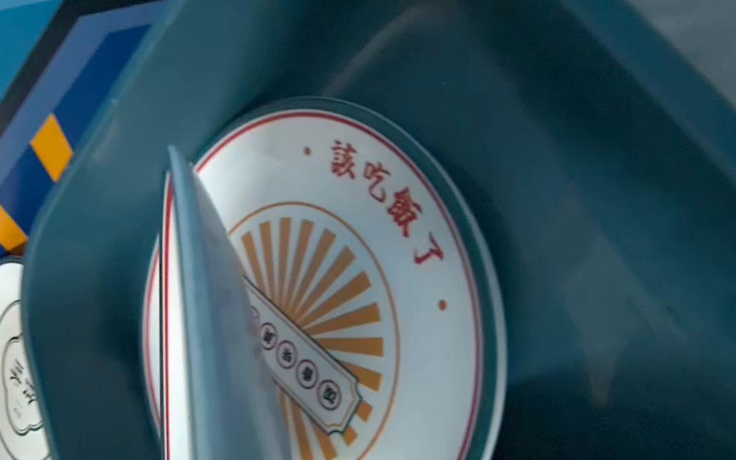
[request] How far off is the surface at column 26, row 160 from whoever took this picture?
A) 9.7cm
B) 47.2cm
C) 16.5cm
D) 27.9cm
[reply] D
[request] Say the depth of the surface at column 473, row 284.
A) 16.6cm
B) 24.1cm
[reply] A
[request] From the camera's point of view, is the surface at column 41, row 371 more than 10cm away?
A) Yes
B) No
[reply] A
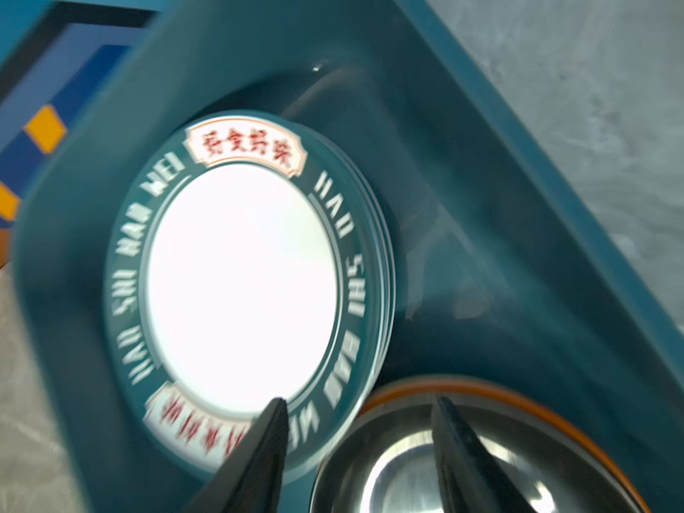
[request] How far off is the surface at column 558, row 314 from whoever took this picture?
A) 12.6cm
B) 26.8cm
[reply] A
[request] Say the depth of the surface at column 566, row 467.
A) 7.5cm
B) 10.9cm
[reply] B
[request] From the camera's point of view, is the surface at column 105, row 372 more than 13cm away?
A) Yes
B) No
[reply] A
